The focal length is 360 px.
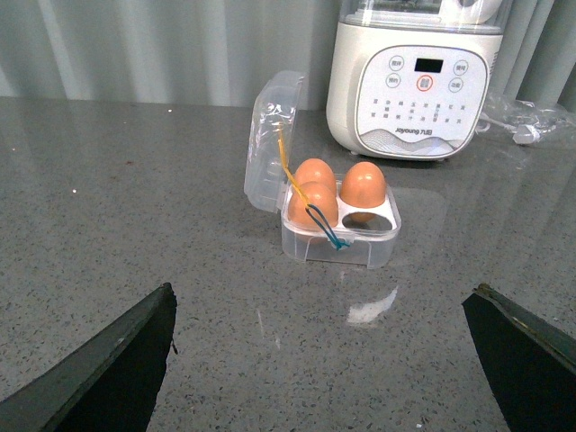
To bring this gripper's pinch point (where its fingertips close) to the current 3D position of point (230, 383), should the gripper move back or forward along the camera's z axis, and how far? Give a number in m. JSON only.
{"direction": "forward", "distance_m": 0.108}

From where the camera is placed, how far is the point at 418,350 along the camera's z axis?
23.6 centimetres

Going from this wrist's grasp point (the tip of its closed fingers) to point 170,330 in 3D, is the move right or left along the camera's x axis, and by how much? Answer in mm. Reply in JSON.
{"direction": "left", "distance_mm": 41}

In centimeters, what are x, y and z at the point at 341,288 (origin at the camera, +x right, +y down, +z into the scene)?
(4.2, 5.3, 28.3)

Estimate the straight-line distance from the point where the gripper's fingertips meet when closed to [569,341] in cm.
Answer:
5.7

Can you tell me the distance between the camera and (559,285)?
29.9 centimetres

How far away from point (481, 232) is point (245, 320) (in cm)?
26.1

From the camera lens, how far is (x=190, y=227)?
0.34 m

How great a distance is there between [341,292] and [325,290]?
0.01m

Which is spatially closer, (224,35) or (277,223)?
(277,223)

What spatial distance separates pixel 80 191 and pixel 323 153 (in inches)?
12.43

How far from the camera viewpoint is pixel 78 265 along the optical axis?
0.29m

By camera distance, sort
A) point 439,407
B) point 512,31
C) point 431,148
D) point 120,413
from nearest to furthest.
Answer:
1. point 120,413
2. point 439,407
3. point 431,148
4. point 512,31

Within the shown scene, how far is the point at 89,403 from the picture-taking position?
0.209ft

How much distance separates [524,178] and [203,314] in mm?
462

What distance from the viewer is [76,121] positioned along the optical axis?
1.971 feet

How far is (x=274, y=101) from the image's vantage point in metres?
0.25

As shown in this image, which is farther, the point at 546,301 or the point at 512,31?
the point at 512,31

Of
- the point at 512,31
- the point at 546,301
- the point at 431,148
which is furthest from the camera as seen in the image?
the point at 512,31

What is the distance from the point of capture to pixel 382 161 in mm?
498

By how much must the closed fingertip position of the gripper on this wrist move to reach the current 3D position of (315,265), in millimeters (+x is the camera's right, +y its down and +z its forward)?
(15, 15, 204)

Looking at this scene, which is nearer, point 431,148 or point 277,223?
point 277,223

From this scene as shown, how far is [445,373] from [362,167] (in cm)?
18.5

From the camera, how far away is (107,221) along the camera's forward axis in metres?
0.35

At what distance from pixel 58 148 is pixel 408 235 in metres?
0.48

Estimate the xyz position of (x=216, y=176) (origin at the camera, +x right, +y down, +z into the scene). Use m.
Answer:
(-0.088, -0.055, 0.444)

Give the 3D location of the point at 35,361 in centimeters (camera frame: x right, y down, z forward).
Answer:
(-15.4, 8.5, 21.7)
